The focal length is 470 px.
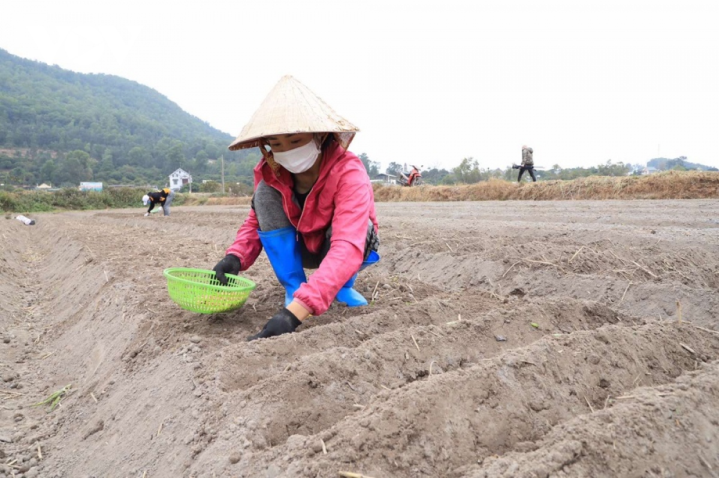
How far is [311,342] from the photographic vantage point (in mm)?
2104

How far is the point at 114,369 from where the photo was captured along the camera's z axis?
2365mm

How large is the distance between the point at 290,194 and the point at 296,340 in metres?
0.86

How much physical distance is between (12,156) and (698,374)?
302 feet

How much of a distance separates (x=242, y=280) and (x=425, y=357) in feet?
4.16

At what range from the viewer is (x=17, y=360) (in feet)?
9.96

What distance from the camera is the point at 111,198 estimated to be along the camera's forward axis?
30969 mm

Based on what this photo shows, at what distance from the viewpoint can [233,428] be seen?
1.48 meters

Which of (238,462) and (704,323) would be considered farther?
(704,323)

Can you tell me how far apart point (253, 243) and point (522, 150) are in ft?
42.2

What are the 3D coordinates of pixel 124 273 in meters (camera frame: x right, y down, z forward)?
(-2.10, 0.31, 4.16)

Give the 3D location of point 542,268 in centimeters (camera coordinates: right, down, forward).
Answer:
(136, 22, 346)

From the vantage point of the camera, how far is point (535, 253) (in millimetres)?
3766

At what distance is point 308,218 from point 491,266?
5.88ft

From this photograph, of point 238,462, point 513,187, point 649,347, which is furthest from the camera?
point 513,187

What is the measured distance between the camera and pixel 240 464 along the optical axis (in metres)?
1.32

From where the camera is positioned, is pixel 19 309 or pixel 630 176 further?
pixel 630 176

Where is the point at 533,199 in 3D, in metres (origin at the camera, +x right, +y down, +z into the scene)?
(4.75, -1.09, 12.69)

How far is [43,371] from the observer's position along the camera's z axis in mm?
2869

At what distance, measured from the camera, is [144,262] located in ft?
16.0

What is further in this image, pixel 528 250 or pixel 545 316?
pixel 528 250

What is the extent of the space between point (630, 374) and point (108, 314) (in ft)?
10.2

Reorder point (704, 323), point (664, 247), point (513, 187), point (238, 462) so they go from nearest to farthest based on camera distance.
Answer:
point (238, 462)
point (704, 323)
point (664, 247)
point (513, 187)
